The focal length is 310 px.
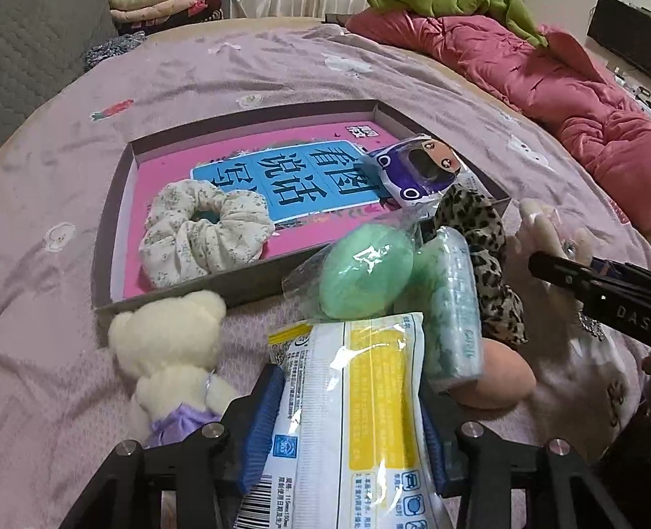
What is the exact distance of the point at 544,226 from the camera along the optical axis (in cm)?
17.2

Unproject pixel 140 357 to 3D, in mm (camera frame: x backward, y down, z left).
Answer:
(-116, 40, 85)

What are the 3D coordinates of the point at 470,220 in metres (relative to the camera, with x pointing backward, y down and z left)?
(-0.159, -0.027, -0.082)

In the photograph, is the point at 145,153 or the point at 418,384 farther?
the point at 145,153

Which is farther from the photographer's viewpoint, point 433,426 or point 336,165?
point 336,165

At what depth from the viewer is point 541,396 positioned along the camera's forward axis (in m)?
0.146

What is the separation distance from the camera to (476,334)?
127 millimetres

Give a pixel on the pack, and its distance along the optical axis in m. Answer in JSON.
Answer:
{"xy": [347, 447], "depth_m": 0.083}

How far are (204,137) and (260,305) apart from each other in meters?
0.227

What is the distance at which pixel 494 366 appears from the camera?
0.131 m

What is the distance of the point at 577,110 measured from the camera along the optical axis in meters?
0.469

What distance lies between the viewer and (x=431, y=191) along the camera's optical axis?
0.221 m

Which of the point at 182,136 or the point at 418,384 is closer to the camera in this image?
the point at 418,384

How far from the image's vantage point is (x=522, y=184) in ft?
1.018

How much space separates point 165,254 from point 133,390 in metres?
0.077

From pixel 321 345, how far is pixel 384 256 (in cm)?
4.9

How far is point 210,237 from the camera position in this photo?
168 mm

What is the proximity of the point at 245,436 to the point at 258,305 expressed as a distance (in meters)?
0.099
